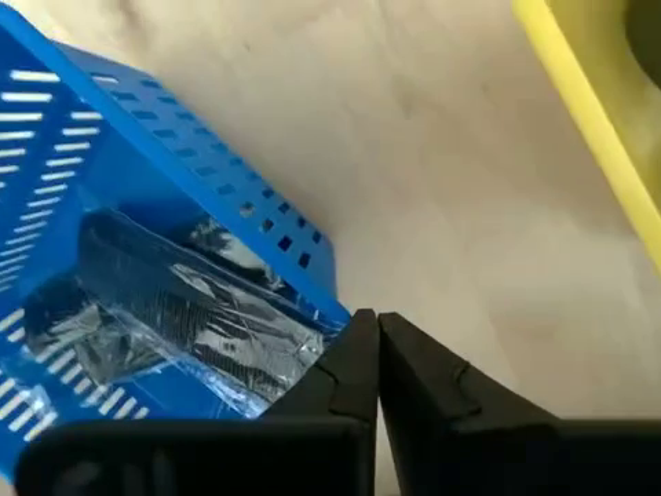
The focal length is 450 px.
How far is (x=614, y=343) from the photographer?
0.511 ft

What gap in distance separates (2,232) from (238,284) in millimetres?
92

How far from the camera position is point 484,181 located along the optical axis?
14.5 cm

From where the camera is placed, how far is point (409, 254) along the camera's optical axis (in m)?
0.16

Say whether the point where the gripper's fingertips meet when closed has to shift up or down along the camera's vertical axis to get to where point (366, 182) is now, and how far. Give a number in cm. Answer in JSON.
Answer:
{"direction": "up", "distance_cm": 4.2}

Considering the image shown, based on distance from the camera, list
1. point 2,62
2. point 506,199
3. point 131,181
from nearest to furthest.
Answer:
1. point 2,62
2. point 506,199
3. point 131,181

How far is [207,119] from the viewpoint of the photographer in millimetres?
157

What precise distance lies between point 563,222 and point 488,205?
2.4cm

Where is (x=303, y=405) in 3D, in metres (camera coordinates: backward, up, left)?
(-0.062, -0.022, 0.004)

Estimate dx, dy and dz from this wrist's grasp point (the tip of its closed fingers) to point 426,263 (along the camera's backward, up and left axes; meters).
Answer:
(-0.051, 0.014, -0.023)

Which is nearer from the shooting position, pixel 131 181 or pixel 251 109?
pixel 251 109

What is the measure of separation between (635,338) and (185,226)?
170 mm

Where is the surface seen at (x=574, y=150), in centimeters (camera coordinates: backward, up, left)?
(-13.5, 2.9, -7.4)

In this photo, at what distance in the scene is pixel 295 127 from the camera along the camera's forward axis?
0.15m

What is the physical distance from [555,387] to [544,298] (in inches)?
1.53

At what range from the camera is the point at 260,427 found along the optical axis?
0.117 ft

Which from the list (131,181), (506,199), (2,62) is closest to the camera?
(2,62)

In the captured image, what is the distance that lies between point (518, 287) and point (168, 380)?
0.16 m

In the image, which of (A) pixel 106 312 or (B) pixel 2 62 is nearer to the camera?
(B) pixel 2 62

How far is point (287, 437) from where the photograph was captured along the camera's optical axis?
3.6 centimetres

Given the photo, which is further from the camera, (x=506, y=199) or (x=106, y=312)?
(x=106, y=312)

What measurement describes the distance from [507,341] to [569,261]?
3.7 centimetres

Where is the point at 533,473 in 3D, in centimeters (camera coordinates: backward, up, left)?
(-3.9, -2.0, -1.8)

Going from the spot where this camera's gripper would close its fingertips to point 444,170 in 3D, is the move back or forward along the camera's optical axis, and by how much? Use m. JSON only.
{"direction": "forward", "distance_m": 0.037}

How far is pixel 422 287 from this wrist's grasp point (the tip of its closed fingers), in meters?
0.06

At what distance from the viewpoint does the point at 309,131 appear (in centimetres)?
15.1

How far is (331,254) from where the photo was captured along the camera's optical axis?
0.17m
